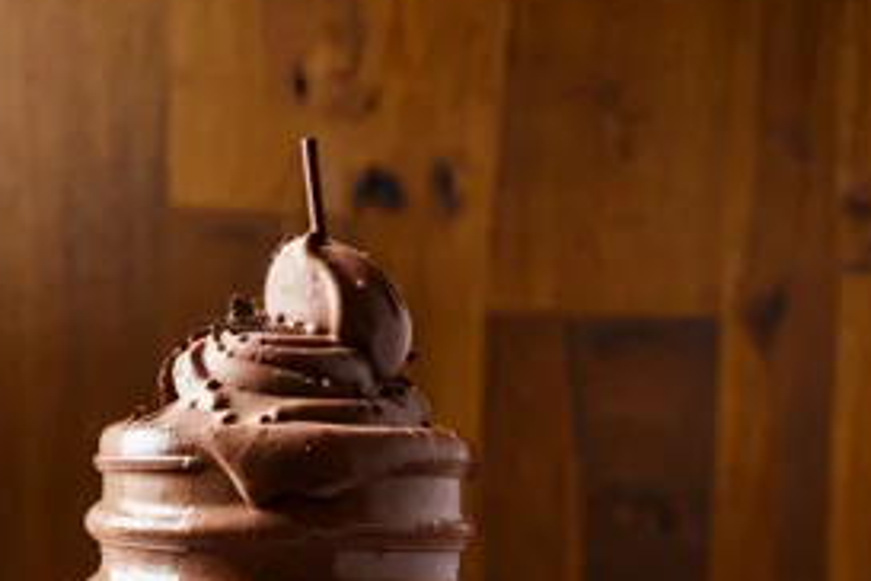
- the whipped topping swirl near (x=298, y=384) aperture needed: 63 millimetres
